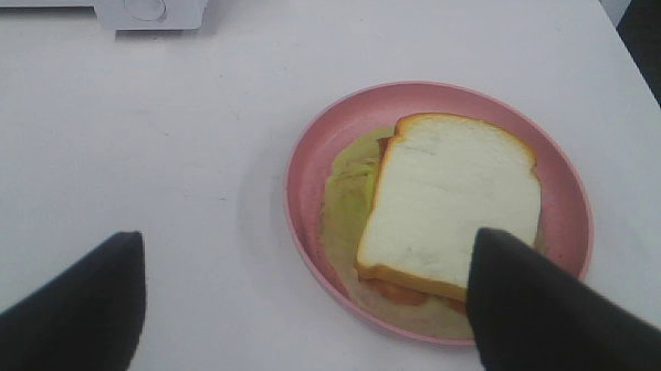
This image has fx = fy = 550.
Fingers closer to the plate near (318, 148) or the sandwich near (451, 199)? It would be the sandwich.
